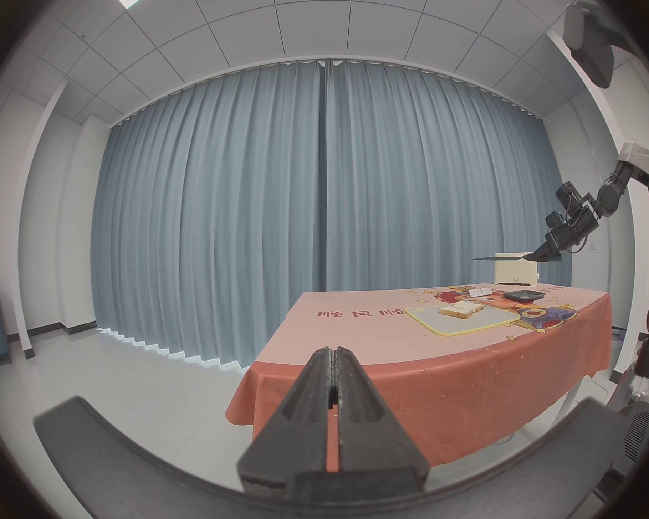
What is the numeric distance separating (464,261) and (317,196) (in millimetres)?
1278

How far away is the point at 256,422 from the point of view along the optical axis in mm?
188

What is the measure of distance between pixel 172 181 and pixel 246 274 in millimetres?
1132

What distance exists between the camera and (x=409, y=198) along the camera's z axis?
126.2 cm

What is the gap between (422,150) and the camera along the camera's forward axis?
1266mm

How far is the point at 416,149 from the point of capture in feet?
4.164

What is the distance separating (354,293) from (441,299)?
1.133 feet

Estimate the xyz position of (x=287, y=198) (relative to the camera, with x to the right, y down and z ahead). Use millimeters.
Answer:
(-261, -431, 1263)

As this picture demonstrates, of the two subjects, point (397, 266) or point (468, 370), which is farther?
point (397, 266)

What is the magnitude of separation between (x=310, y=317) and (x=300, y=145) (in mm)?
1306

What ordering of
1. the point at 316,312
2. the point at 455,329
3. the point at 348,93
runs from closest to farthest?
1. the point at 455,329
2. the point at 316,312
3. the point at 348,93

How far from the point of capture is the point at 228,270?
1.335 metres

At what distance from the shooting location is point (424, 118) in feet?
4.113

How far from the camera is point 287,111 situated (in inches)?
50.08

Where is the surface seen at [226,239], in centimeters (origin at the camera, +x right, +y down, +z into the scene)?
(-75.3, -15.2, 133.1)

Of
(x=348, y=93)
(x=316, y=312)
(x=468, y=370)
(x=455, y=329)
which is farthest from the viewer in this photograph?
(x=348, y=93)

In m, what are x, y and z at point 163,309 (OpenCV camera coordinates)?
(-1.460, 0.456, 1.331)

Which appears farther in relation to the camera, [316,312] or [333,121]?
[333,121]

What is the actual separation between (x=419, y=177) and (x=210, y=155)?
1740 millimetres

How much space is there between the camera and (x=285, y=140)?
4.176ft

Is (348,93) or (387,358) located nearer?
(387,358)

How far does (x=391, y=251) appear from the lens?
4.243 ft

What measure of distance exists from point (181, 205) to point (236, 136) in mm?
748
